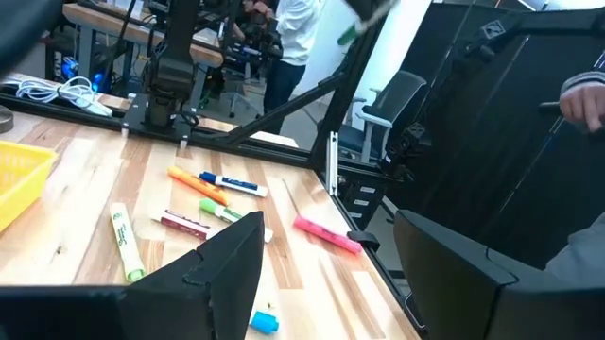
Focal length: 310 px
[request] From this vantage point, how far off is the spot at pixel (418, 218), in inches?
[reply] 3.8 inches
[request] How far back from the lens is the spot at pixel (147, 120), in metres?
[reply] 0.608 metres
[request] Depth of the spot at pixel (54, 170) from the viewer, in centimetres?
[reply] 42.8 centimetres
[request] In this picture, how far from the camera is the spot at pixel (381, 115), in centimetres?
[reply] 227.3 centimetres
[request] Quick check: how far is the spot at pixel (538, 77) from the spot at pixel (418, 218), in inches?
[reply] 95.8 inches
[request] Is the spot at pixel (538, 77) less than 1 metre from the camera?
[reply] No
